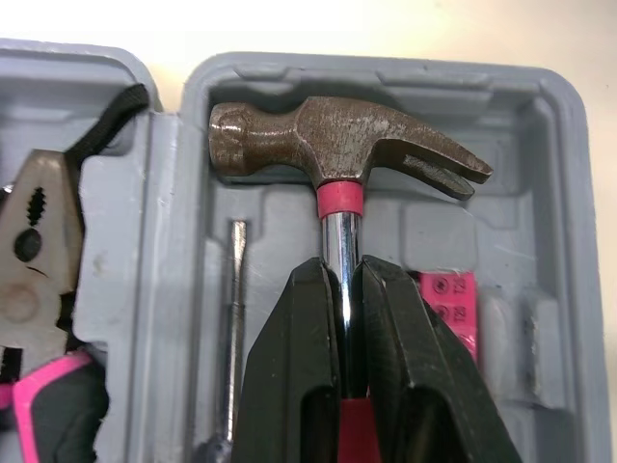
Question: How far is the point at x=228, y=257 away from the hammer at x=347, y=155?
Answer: About 4 cm

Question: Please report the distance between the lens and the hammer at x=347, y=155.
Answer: About 10 cm

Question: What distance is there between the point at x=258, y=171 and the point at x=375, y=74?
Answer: About 4 cm

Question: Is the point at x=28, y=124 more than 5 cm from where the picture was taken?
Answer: Yes

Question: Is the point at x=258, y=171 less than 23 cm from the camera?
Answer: Yes

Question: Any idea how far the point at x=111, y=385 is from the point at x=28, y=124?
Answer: About 9 cm

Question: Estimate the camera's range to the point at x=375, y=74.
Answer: About 11 cm

